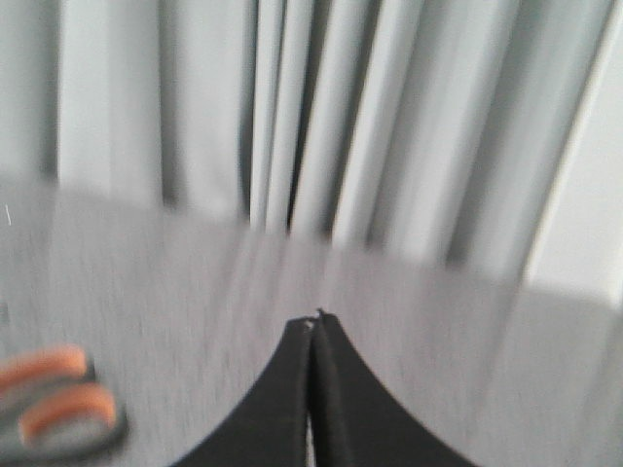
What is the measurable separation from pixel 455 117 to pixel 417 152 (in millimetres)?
65

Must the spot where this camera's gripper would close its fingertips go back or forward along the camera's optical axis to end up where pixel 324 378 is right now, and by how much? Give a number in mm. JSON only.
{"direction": "back", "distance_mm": 33}

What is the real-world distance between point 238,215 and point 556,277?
457mm

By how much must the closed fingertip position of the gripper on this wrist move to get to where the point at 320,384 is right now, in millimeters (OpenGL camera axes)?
(0, 3, 32)

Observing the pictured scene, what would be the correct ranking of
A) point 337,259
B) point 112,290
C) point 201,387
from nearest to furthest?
point 201,387 → point 112,290 → point 337,259

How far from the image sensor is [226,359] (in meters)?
0.327

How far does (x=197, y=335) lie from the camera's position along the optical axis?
349mm

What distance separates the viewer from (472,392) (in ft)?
1.166

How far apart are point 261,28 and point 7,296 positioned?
0.409 meters

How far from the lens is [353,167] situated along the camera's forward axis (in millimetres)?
638

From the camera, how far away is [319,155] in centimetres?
63.8

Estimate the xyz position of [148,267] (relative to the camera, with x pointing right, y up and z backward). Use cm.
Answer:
(-15.3, -4.0, -44.0)

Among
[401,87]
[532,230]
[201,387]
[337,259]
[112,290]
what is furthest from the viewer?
[532,230]

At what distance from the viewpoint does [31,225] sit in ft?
1.559

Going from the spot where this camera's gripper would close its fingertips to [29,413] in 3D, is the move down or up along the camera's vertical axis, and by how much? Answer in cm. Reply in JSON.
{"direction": "down", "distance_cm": 6.1}

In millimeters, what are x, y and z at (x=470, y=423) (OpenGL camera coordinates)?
(103, -132, -318)

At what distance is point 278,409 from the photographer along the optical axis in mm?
75

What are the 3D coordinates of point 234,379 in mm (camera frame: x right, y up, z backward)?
(-52, -101, -308)

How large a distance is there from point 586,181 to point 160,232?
1.815 feet

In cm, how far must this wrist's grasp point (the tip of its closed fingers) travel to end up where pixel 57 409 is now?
19.1

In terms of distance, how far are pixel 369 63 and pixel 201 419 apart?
48.1cm

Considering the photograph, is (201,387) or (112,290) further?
(112,290)

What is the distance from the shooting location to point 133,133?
0.601 metres

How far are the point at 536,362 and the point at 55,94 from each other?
0.630m

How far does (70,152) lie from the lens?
611mm

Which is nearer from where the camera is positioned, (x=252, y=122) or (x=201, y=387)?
(x=201, y=387)

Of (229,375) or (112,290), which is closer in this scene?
(229,375)
